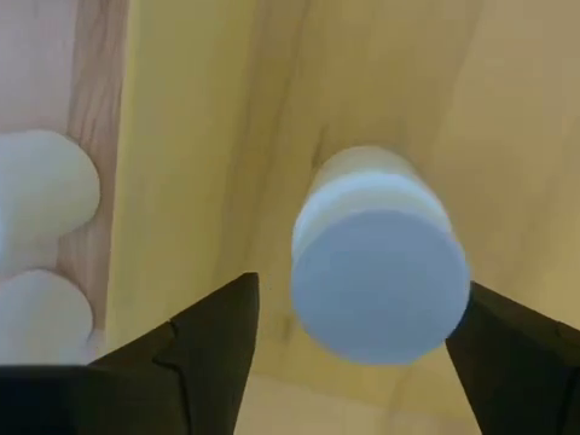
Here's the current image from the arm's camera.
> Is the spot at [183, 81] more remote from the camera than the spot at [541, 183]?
no
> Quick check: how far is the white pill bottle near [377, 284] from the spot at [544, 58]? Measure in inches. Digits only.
4.1
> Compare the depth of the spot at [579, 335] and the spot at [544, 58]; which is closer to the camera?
spot at [579, 335]
